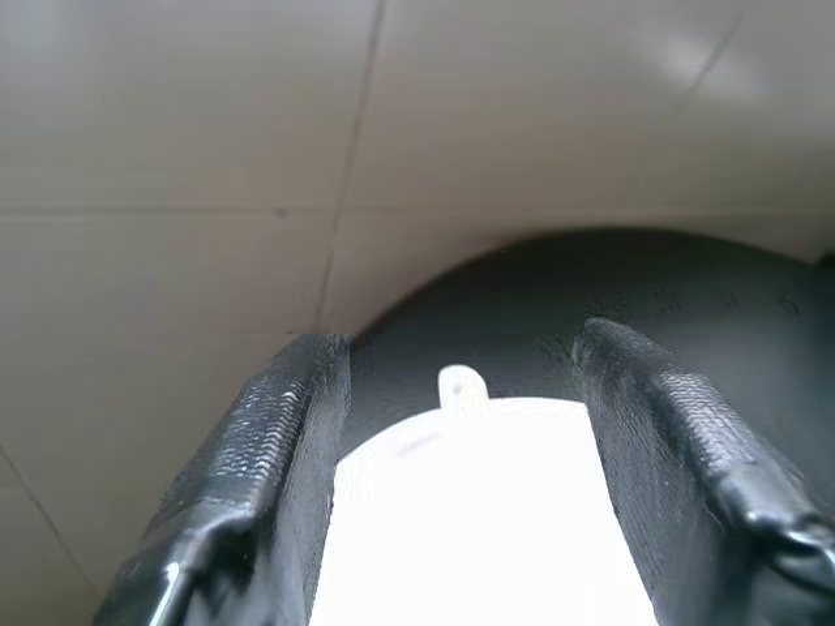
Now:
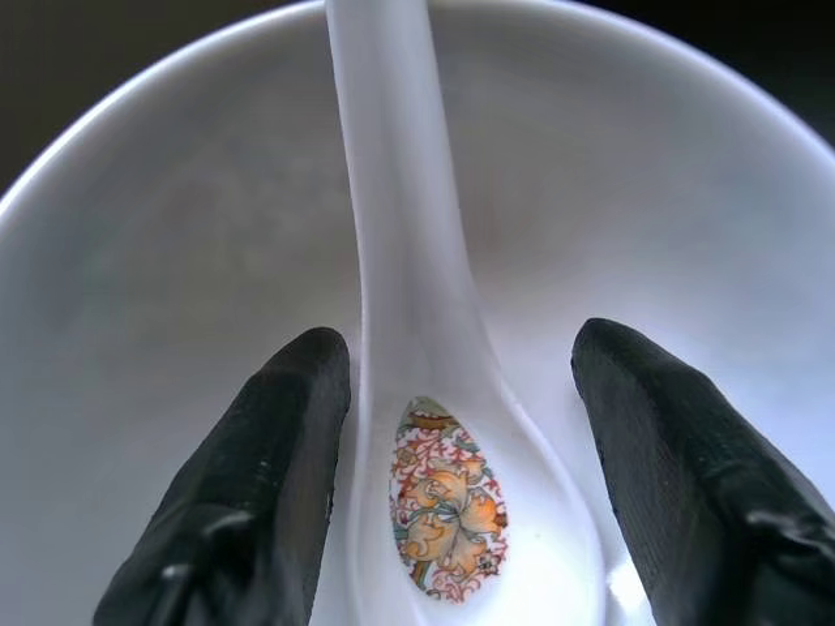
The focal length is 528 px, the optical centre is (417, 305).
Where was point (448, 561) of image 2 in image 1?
out of view
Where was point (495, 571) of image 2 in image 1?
out of view
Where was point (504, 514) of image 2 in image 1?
out of view
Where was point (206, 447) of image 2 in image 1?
on the gripper
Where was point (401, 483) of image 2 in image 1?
out of view
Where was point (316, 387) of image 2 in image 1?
on the gripper
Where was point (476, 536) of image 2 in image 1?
out of view
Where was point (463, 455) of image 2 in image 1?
out of view
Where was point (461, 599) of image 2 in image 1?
out of view
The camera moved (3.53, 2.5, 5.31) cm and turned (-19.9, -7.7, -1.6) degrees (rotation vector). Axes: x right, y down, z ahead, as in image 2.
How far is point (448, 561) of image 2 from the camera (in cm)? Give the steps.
Match in image 1: out of view, so can't triangulate
Depth by eye: about 10.4 cm
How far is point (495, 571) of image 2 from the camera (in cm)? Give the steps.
Match in image 1: out of view, so can't triangulate
Depth by eye: about 10.3 cm
